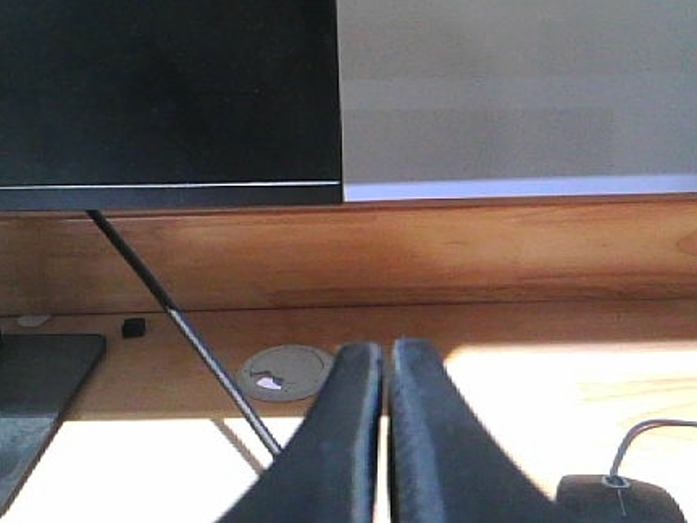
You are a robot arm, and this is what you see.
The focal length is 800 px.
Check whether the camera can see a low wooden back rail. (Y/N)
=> Y
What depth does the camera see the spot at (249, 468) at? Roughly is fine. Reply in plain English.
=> Roughly 47 cm from the viewpoint.
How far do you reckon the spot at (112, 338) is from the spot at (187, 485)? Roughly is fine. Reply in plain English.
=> I get 18 cm.
